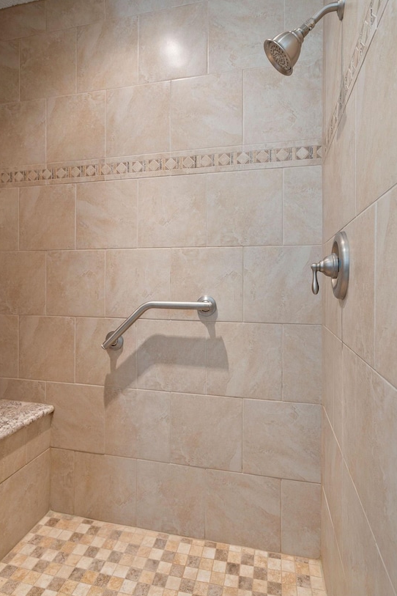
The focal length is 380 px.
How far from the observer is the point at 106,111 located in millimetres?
1605

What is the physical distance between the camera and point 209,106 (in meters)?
1.49

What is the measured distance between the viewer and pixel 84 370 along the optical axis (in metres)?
1.64

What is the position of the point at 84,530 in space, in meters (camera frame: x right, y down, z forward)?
(-0.47, 0.96, 1.56)

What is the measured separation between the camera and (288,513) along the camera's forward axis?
144 cm

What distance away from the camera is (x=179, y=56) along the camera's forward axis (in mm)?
1522

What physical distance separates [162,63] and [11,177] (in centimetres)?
84

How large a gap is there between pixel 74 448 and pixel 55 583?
1.65 feet

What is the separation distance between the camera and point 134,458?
5.20ft

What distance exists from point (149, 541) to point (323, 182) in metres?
1.52

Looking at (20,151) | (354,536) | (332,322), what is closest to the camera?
(354,536)

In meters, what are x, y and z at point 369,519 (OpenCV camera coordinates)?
(0.32, 0.42, 0.73)

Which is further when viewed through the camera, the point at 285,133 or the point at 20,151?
the point at 20,151

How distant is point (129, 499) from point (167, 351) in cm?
66

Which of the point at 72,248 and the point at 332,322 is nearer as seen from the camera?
the point at 332,322

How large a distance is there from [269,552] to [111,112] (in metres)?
1.87

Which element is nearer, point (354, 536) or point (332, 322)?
point (354, 536)

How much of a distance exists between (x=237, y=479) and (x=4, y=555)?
921mm

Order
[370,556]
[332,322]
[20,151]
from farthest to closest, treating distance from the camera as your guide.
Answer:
[20,151]
[332,322]
[370,556]

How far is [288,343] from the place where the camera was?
143cm

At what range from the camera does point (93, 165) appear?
1620 millimetres

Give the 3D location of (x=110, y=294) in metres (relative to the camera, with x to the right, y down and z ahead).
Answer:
(-0.37, -0.02, 1.60)

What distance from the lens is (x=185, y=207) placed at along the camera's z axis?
4.99 feet
